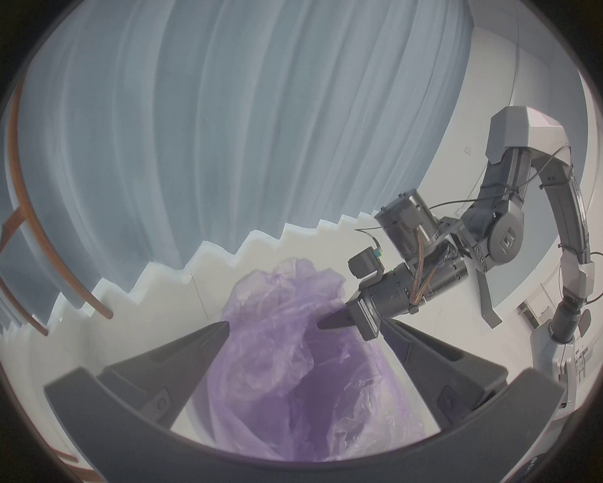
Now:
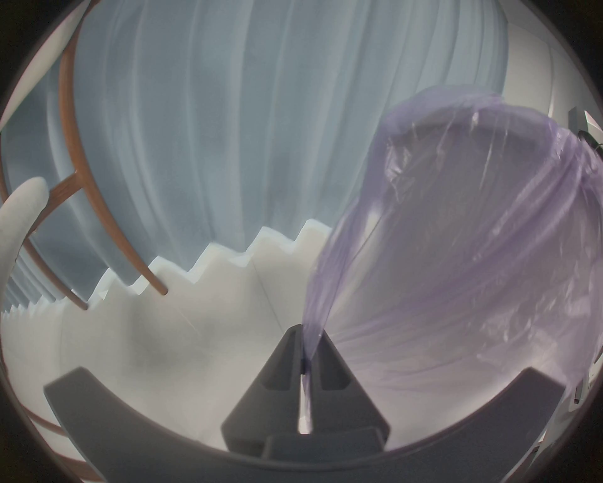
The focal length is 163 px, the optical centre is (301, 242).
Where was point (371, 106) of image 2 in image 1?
[303, 110]
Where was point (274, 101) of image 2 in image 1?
[198, 113]
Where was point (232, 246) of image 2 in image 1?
[170, 264]
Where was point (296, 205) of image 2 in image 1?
[231, 218]
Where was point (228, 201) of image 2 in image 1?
[157, 219]
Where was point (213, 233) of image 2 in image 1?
[151, 252]
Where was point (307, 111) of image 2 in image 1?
[231, 121]
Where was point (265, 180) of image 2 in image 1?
[198, 195]
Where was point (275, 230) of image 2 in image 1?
[216, 244]
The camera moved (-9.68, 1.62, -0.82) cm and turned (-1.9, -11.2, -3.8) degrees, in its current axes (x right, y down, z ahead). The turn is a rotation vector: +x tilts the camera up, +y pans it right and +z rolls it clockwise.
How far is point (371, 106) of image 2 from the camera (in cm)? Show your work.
Match in image 1: (303, 110)
Lens distortion: too large to triangulate
Depth by eye ≈ 35.6 cm
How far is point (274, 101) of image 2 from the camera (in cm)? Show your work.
Match in image 1: (198, 113)
Lens distortion: too large to triangulate
Depth by eye ≈ 31.3 cm
